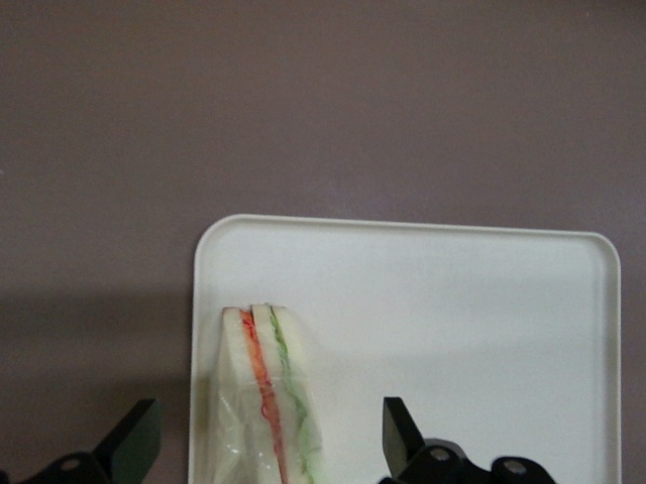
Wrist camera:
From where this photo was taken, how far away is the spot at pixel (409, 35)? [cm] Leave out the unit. 31.7
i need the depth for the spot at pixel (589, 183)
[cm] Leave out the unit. 35.3
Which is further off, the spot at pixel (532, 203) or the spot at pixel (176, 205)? spot at pixel (532, 203)
